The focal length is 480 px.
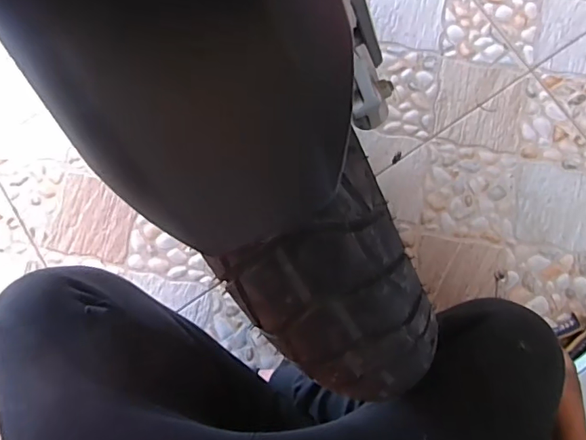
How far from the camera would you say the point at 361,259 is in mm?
257

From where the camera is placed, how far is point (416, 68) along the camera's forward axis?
0.759 meters

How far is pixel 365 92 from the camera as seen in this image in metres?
0.454

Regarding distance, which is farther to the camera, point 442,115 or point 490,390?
point 442,115

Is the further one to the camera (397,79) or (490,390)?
(397,79)

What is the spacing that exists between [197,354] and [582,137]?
64.1 centimetres

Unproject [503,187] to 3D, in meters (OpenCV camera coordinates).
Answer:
(0.331, -0.051, 0.702)

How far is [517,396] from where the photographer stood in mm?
458

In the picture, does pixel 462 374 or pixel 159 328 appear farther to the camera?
pixel 159 328

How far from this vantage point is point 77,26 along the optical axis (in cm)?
23.3

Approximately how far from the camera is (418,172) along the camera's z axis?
0.729 metres

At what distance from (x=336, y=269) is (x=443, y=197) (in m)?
0.516

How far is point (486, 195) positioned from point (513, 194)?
0.043 metres

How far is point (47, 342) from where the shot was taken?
1.654 feet

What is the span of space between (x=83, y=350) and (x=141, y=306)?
0.076 metres

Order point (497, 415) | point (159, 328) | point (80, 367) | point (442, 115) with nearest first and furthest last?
1. point (497, 415)
2. point (80, 367)
3. point (159, 328)
4. point (442, 115)

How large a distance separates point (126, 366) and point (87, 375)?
33 millimetres

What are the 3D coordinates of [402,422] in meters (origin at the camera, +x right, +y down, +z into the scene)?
(0.107, 0.193, 0.448)

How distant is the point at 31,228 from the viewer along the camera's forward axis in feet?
2.717

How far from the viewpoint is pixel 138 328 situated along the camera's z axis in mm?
533

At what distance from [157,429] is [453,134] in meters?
0.564

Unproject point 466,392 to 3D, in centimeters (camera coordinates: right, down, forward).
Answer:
(17.4, 17.1, 45.4)

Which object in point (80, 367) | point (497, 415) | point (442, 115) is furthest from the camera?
point (442, 115)
